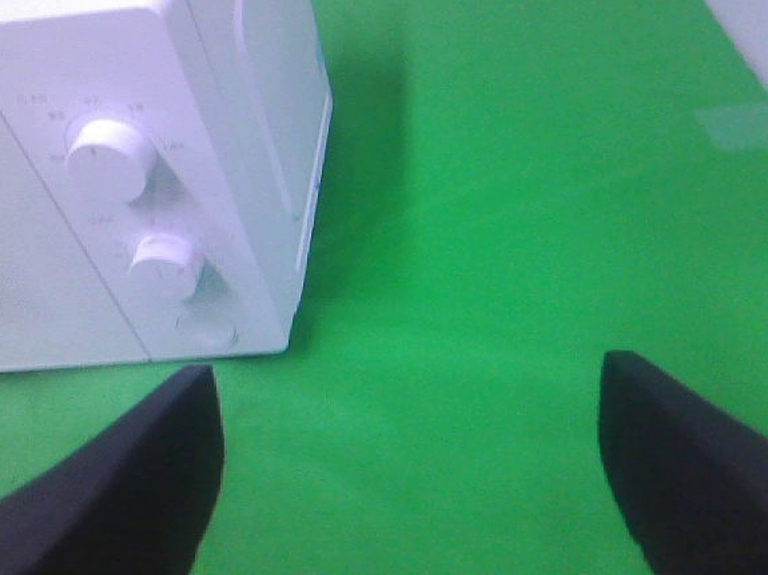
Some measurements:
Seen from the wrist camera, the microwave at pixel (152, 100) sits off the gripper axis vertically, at 0.018m up.
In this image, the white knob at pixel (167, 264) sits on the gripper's left.
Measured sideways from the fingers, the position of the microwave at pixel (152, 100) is 0.108m left.
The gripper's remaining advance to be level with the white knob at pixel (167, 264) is 0.230m.
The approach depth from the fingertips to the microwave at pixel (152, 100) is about 0.210m.
